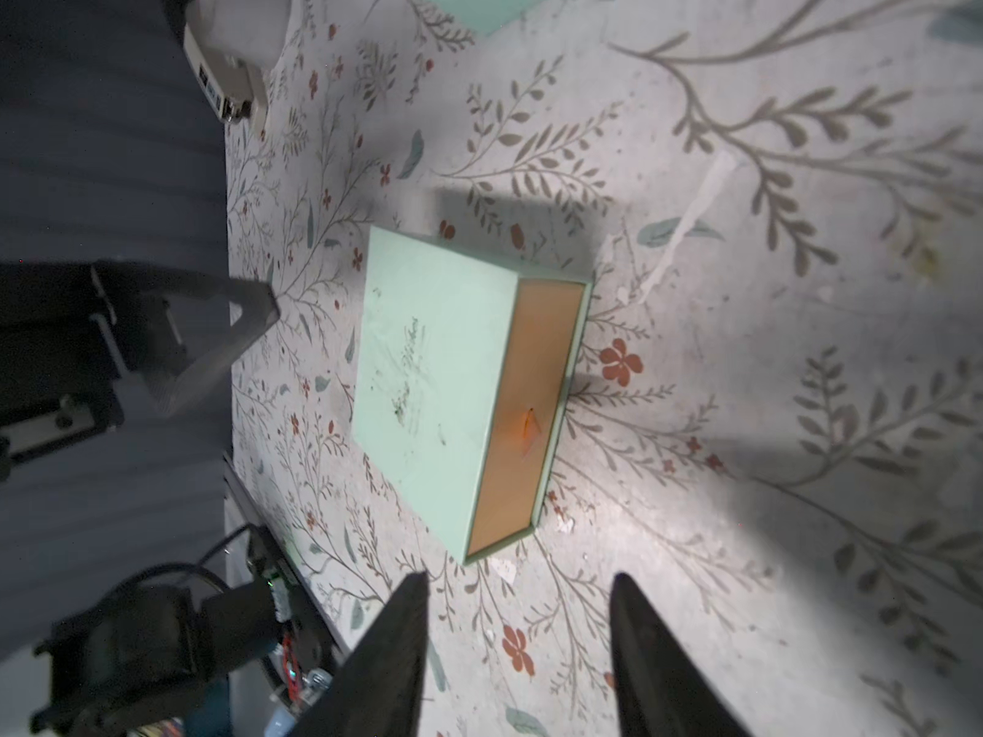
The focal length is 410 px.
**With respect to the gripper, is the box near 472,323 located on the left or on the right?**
Left

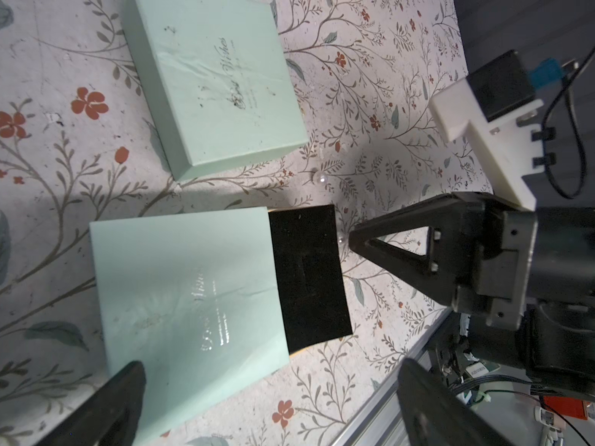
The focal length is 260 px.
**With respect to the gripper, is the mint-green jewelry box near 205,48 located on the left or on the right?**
Left

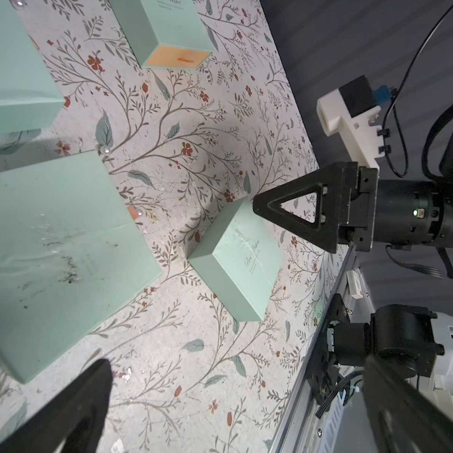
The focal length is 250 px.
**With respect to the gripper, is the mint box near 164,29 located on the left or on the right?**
Left

